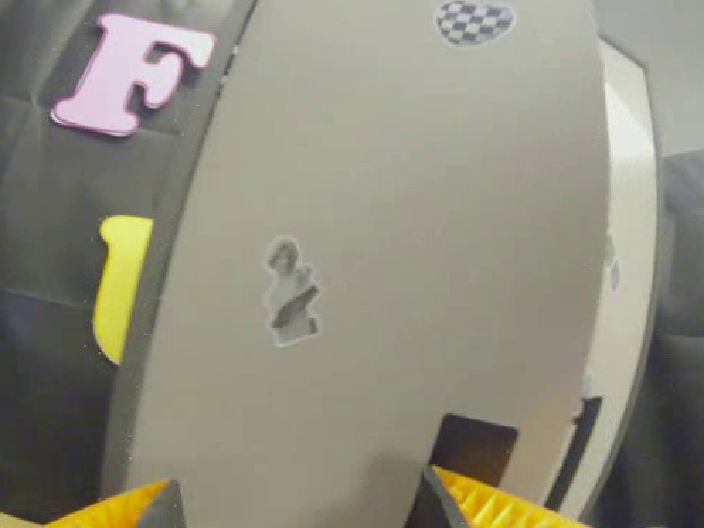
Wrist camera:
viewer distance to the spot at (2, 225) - 65.8 cm
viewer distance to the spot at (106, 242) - 74.9 cm
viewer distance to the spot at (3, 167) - 66.3 cm
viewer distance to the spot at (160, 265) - 29.1 cm
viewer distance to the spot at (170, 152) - 82.2 cm
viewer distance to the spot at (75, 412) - 69.8 cm
